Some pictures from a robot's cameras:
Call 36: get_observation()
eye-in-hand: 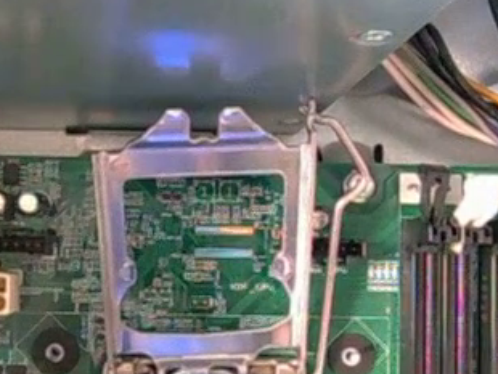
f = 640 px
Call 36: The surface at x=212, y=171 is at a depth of 5.5 in.
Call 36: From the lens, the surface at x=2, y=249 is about 5.7 in away.
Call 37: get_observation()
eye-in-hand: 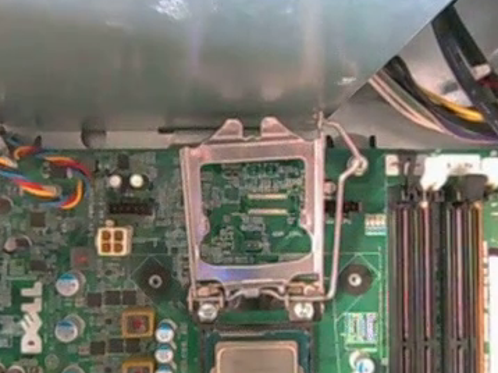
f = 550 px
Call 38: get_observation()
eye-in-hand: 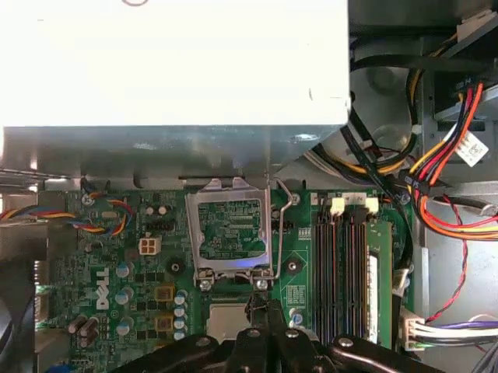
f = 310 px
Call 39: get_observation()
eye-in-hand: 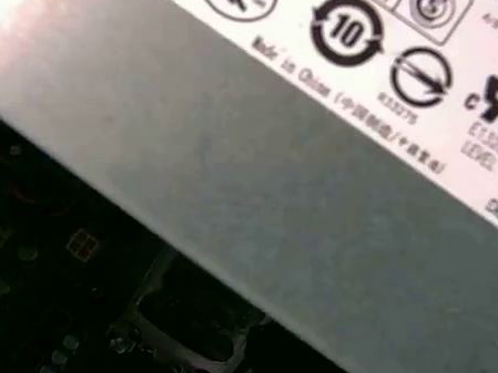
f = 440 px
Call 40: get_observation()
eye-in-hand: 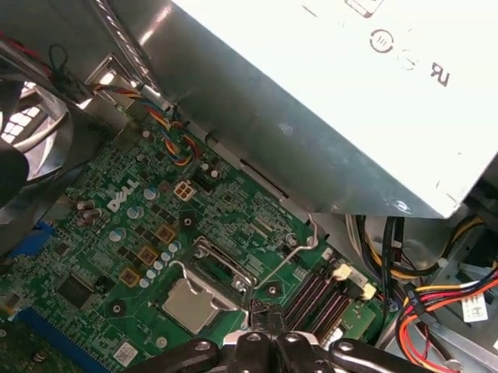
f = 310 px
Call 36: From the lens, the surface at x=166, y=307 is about 6.3 in away.
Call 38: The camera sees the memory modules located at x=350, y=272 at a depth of 7.7 in.
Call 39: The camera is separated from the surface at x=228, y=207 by 1.6 in.
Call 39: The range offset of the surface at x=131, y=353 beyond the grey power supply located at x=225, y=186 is 5.5 in.
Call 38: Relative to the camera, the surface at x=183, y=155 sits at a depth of 4.1 in.
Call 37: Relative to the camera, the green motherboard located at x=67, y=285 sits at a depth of 7.8 in.
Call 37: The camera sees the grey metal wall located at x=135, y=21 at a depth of 4.0 in.
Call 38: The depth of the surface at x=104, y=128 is 2.4 in.
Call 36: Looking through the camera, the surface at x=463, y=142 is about 7.3 in away.
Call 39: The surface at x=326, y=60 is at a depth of 1.6 in.
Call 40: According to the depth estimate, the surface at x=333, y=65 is 3.1 in from the camera.
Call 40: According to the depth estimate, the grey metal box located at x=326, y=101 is 3.1 in from the camera.
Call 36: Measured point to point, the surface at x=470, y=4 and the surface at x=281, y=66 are 3.8 in apart.
